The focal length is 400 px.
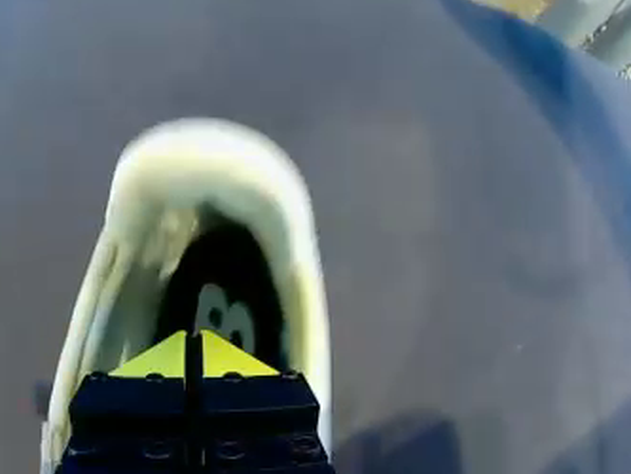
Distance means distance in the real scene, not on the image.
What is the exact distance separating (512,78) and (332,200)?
7.67 inches

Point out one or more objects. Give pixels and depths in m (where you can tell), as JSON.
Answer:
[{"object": "heel collar", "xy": [209, 148]}, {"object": "dark insole", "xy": [218, 287], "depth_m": 0.119}]

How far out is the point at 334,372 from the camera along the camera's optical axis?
19.2 cm

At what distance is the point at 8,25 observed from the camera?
189 millimetres

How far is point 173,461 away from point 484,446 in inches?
8.18

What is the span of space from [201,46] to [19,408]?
0.766 ft

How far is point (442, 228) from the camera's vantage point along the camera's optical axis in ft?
0.74

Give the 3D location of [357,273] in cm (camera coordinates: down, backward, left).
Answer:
(1.9, -20.7, -2.2)

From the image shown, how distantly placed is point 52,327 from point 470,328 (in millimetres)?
222

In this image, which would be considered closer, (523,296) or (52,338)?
(52,338)

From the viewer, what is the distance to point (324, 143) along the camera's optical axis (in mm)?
221

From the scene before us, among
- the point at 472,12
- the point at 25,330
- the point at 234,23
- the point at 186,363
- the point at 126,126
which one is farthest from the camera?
the point at 472,12

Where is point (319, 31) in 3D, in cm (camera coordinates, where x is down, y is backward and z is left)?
(-13.4, -24.2, -0.9)

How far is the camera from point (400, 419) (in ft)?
0.64

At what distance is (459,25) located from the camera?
27.9 cm

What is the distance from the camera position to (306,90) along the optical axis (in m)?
0.23

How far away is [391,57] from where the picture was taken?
25.0cm
